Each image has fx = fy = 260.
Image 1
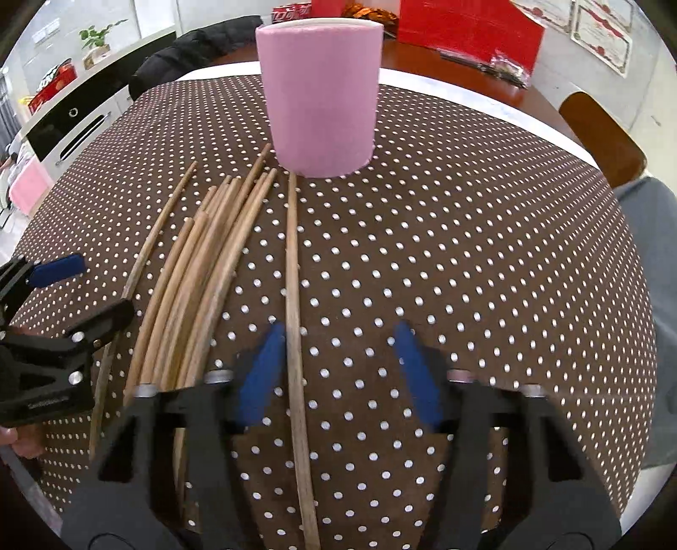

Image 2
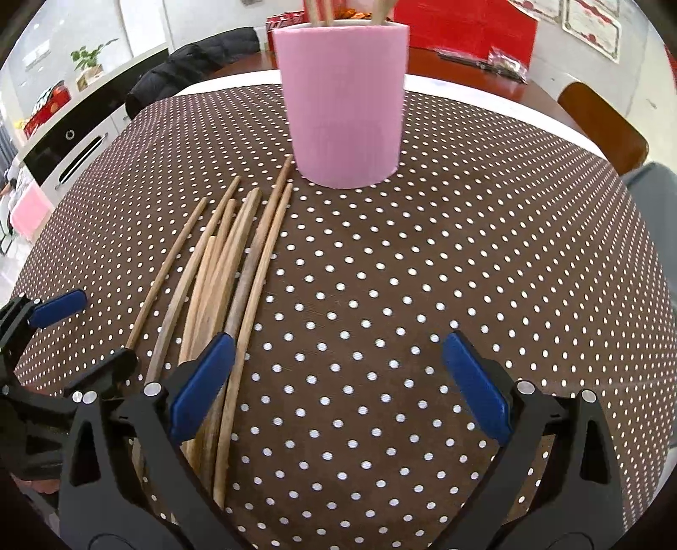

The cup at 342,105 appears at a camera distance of 0.124 meters.
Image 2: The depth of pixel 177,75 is 0.435 meters.
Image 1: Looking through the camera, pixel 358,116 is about 0.163 meters away.
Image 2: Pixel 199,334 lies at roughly 0.117 meters from the camera.
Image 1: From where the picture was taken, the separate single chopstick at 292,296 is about 0.137 meters away.
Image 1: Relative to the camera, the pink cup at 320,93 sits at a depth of 0.141 meters.
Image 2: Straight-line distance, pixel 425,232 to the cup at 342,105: 0.087 meters.
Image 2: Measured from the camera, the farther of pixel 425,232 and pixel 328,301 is pixel 425,232.
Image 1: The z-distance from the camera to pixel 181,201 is 0.183 meters.
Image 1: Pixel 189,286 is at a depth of 0.139 meters.
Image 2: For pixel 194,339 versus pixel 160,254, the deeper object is pixel 160,254.
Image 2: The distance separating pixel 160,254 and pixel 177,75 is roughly 0.613 meters.
